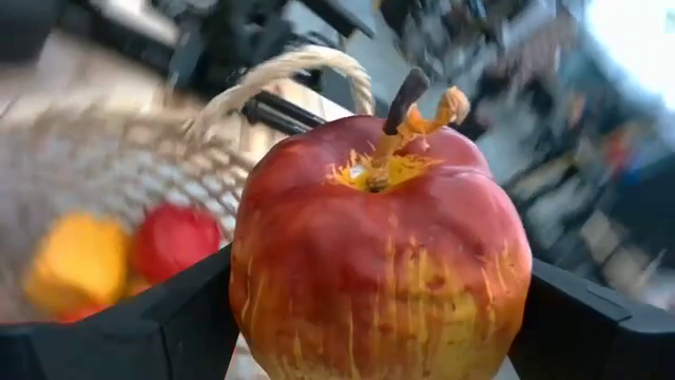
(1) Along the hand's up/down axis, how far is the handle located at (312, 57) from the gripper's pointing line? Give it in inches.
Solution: In the gripper frame, the handle located at (312, 57)'s up/down displacement from the approach line is 2.3 inches up.
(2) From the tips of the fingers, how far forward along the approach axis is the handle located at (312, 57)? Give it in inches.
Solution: Along where the gripper points, the separation between its tips and the handle located at (312, 57) is 5.1 inches.
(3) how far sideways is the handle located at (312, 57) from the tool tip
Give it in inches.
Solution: Laterally, the handle located at (312, 57) lies away from the gripper tips by 1.0 inches left.
